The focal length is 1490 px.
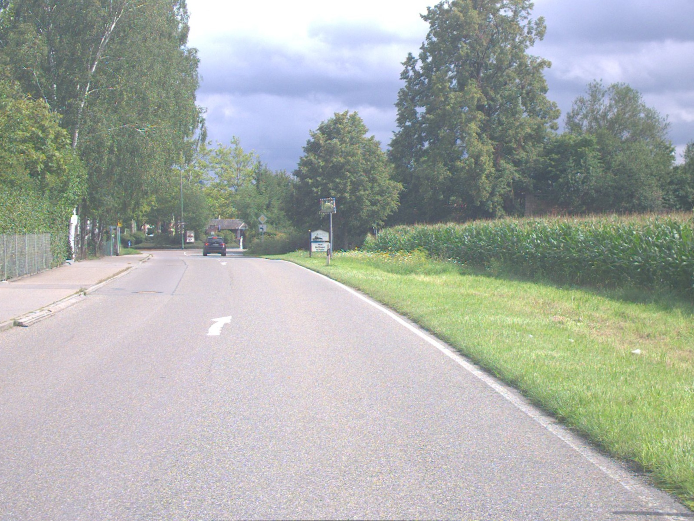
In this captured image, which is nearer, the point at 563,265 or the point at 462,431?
the point at 462,431

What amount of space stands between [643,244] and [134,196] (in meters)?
46.6

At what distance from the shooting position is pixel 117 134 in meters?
65.2

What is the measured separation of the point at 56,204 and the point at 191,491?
41.1m

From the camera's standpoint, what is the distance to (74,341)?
2112 centimetres

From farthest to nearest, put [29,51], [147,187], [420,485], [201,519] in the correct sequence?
1. [147,187]
2. [29,51]
3. [420,485]
4. [201,519]

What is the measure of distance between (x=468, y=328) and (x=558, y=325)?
6.52 feet

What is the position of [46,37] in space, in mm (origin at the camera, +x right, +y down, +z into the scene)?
(-12807, -9442, 63208)

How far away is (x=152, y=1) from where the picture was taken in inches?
2555

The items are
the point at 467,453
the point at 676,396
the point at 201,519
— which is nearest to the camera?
the point at 201,519

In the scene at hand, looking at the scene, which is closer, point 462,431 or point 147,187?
point 462,431

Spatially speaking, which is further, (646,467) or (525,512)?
(646,467)

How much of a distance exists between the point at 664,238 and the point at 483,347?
16.7 meters

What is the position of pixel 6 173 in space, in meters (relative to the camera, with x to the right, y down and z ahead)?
(-9.15, -2.33, 39.82)

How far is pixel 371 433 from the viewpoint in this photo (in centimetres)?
1146

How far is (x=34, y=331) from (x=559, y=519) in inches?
643

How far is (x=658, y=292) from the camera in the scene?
32.8 meters

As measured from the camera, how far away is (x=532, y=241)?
169 ft

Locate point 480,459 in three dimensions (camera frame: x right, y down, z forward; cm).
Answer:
(92, 136, 1024)

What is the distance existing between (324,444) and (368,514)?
8.92 ft

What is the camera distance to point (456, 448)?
10.8 metres

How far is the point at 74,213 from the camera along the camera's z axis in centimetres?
5334

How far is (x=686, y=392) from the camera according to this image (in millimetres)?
14343
